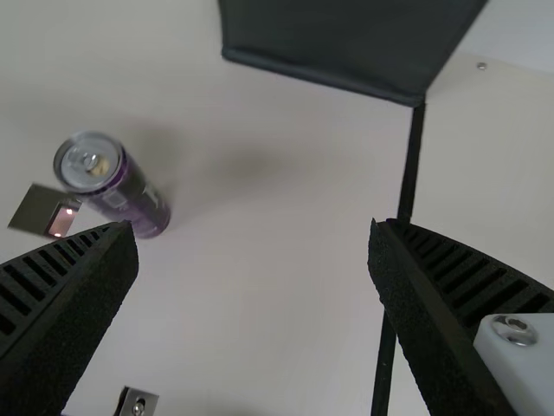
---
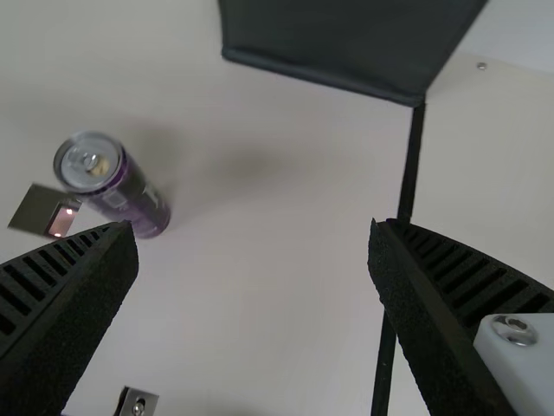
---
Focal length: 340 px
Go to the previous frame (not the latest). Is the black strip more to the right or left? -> Right
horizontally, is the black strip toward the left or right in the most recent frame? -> Right
